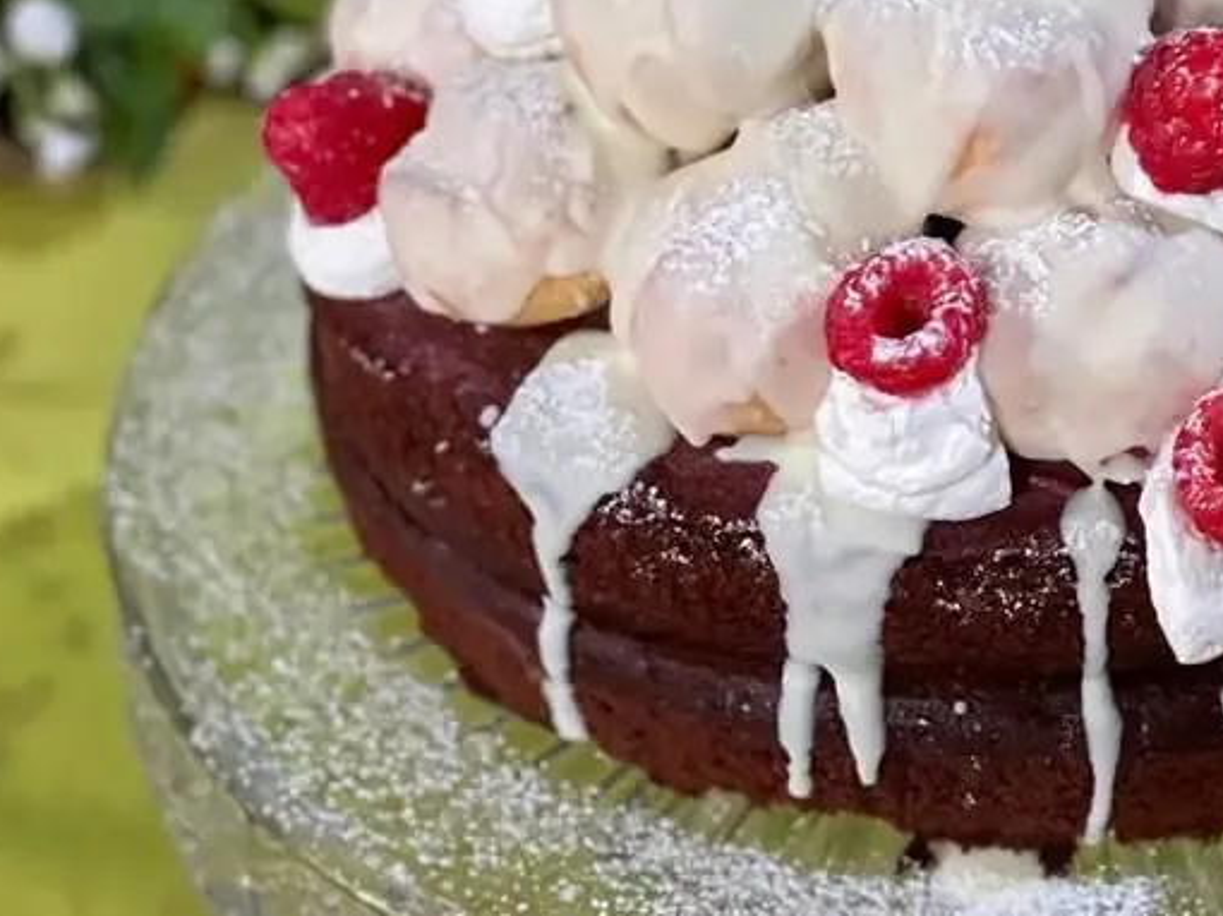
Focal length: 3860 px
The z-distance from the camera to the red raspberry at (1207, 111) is 55.9 centimetres.
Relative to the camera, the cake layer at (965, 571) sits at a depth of 57.6 centimetres.
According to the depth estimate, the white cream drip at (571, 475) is 58.5 centimetres from the camera.
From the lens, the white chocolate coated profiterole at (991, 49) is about 56.5 centimetres away.
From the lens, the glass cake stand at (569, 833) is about 60.5 centimetres away.
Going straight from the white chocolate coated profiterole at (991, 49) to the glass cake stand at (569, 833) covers 14.4 centimetres.
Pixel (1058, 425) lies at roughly 57.2 centimetres from the camera.
